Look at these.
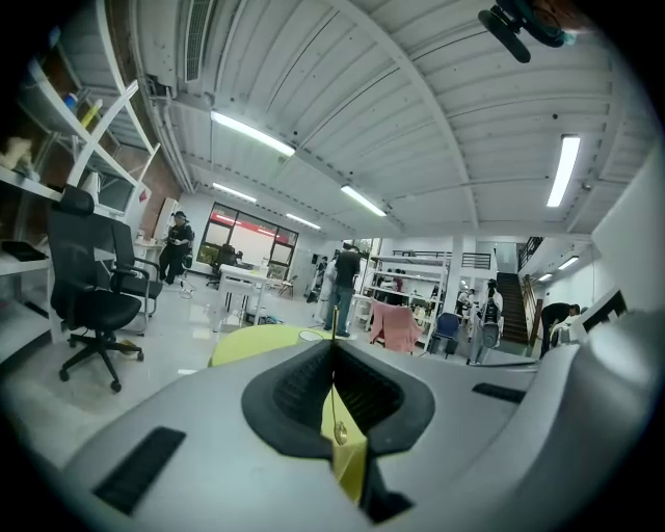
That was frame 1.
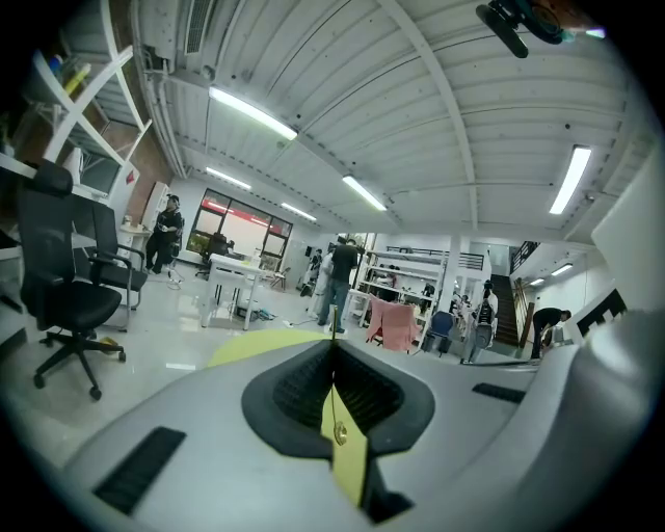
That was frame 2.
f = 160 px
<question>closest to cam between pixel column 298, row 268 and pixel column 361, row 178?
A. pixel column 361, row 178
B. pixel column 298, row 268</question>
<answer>A</answer>
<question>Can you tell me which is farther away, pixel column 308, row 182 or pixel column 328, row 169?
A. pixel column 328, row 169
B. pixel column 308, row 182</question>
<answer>B</answer>
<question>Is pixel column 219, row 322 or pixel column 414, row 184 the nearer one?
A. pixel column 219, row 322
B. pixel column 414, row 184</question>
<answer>A</answer>
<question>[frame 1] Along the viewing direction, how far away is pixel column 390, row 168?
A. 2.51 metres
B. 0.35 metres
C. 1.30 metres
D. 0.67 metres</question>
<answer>A</answer>
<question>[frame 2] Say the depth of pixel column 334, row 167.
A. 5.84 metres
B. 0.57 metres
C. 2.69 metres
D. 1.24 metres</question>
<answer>C</answer>
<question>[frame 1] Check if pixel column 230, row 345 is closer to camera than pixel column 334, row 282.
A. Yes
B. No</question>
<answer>A</answer>
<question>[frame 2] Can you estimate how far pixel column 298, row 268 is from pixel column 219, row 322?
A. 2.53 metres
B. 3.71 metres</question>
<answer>B</answer>
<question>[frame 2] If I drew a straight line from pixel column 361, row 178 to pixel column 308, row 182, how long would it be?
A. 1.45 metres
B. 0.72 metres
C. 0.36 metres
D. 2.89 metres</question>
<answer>A</answer>
